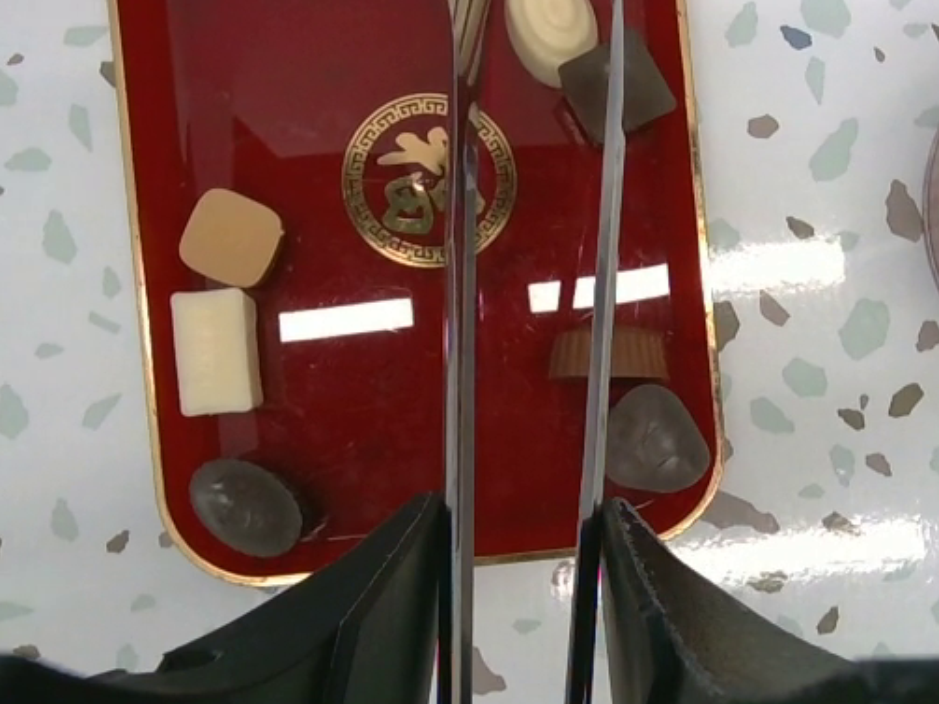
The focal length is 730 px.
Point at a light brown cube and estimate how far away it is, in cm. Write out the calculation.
Position in the image: (232, 239)
Edges: (190, 219), (274, 260)
Size in pixels = √((274 − 190)² + (260 − 219)²) = 93 px
Physical size ≈ 2.8 cm
Depth = focal length × physical size / size in pixels = 730 × 2.8 / 93 = 22.0 cm
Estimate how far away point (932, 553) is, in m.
0.242
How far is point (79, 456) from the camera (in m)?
0.229
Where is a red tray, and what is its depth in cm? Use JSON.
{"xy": [277, 58], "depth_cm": 22.8}
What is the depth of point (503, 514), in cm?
23.3
